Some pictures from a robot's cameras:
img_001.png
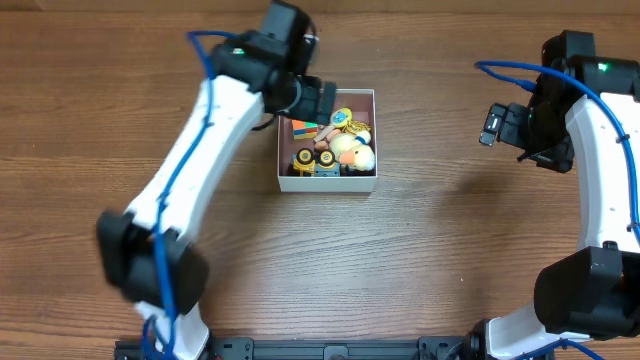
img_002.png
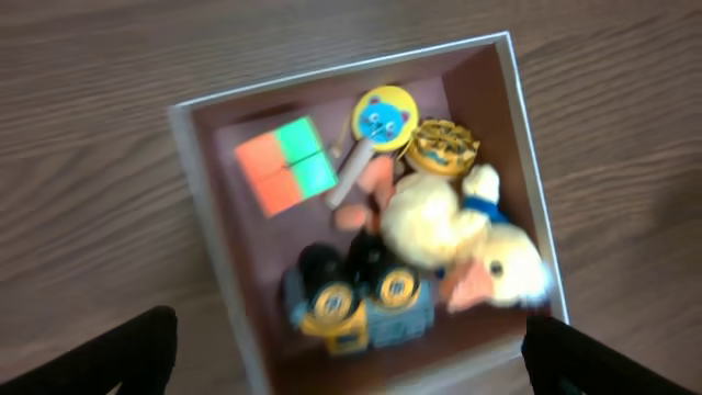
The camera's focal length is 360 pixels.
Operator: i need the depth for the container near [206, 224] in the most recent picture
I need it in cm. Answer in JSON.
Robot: {"estimate_cm": 18.6}
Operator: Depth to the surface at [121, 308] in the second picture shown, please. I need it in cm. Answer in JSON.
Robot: {"estimate_cm": 26.4}
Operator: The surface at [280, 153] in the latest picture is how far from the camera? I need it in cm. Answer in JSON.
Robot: {"estimate_cm": 22.6}
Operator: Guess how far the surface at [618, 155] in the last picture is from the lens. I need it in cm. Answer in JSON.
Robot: {"estimate_cm": 32.6}
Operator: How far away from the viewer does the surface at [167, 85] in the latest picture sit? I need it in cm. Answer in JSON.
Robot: {"estimate_cm": 26.0}
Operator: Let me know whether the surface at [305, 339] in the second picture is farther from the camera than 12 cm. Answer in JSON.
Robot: {"estimate": true}
